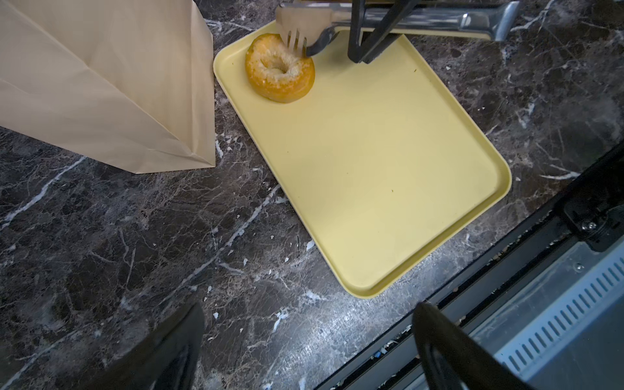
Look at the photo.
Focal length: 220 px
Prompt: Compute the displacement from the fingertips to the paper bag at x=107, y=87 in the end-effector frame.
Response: left: 5.4 inches, up: 3.1 inches, forward: 3.9 inches

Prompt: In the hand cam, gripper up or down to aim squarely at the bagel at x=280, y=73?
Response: up

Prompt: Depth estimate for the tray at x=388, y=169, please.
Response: 12.0 inches

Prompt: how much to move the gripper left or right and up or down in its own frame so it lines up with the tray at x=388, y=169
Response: right: 4.5 inches, down: 1.0 inches

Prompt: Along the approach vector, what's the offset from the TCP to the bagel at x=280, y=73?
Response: 11.1 inches

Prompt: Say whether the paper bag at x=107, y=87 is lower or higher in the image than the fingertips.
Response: higher

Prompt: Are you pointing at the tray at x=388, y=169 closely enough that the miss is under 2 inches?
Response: nope

